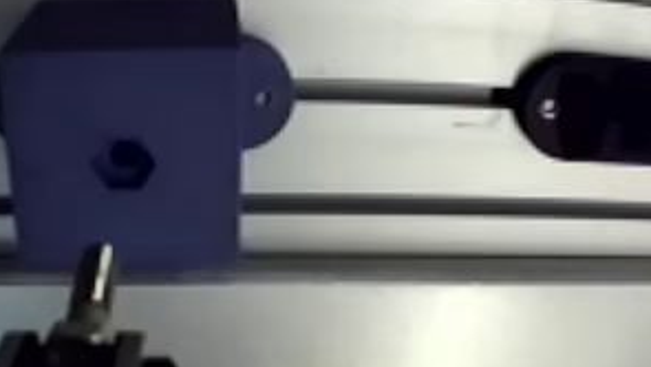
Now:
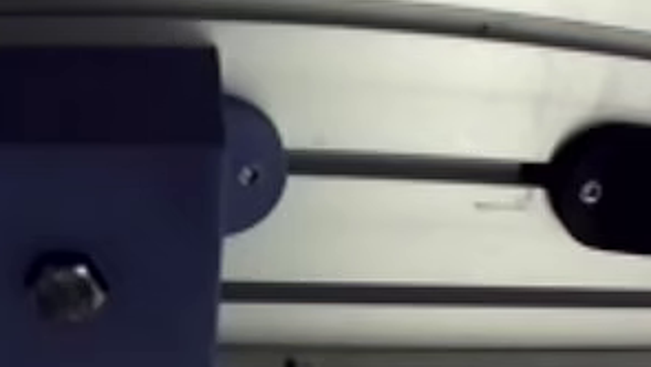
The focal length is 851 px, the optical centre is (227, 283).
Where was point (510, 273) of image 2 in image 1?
[489, 184]
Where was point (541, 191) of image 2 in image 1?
[508, 111]
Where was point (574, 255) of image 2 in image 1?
[543, 168]
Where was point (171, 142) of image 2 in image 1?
[202, 50]
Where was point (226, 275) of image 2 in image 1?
[245, 185]
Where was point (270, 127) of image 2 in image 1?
[280, 60]
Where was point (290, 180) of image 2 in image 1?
[297, 104]
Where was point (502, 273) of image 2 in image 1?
[481, 184]
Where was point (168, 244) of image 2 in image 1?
[202, 129]
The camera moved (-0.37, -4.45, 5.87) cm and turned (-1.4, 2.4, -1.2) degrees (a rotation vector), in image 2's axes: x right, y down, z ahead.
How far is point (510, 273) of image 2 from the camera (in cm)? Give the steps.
Match in image 1: (489, 184)
Lens distortion: too large to triangulate
Depth by eye ≈ 29.0 cm
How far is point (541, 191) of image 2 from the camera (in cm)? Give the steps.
Match in image 1: (508, 111)
Lens distortion: too large to triangulate
Depth by eye ≈ 27.2 cm
